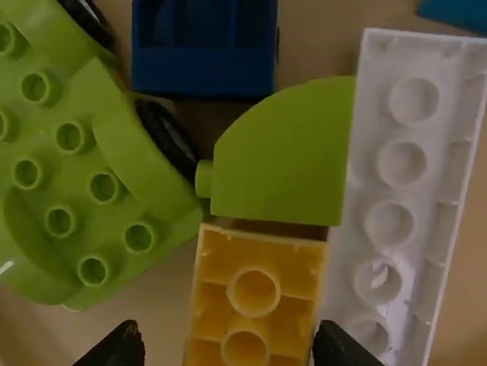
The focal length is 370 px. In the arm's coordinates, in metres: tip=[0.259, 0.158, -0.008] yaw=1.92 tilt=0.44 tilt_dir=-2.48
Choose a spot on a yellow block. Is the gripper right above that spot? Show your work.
Yellow block: pixel (255, 322)
Where the gripper would land: (227, 341)
Error right in the image ≈ 0.008 m
Error up in the image ≈ 0.010 m
Image right, in the arm's axes = (cos(yaw), sin(yaw)) = (cos(1.92), sin(1.92)) = (-0.342, 0.940)
Image up, in the arm's axes = (-sin(yaw), cos(yaw)) = (-0.940, -0.342)
Move = error right · image right + error up · image up = 0.008 · (-0.342, 0.940) + 0.010 · (-0.940, -0.342) = (-0.012, 0.004) m
Goal = tip + move = (0.259, 0.158) + (-0.012, 0.004) = (0.247, 0.162) m
Distance to move = √((-0.012)² + 0.004²) = 0.013 m
Lined up (within 0.02 m)? 0.013 < 0.02, so yes
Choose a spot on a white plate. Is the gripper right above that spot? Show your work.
White plate: pixel (405, 205)
Where the gripper would land: (227, 341)
Error right in the image ≈ 0.047 m
Error up in the image ≈ 0.035 m
Image right, in the arm's axes = (cos(yaw), sin(yaw)) = (cos(1.92), sin(1.92)) = (-0.342, 0.940)
Image up, in the arm's axes = (-sin(yaw), cos(yaw)) = (-0.940, -0.342)
Move = error right · image right + error up · image up = 0.047 · (-0.342, 0.940) + 0.035 · (-0.940, -0.342) = (-0.049, 0.032) m
Goal = tip + move = (0.259, 0.158) + (-0.049, 0.032) = (0.210, 0.190) m
Distance to move = √((-0.049)² + 0.032²) = 0.059 m
Lined up (within 0.02 m)? 0.059 ≥ 0.02, so no
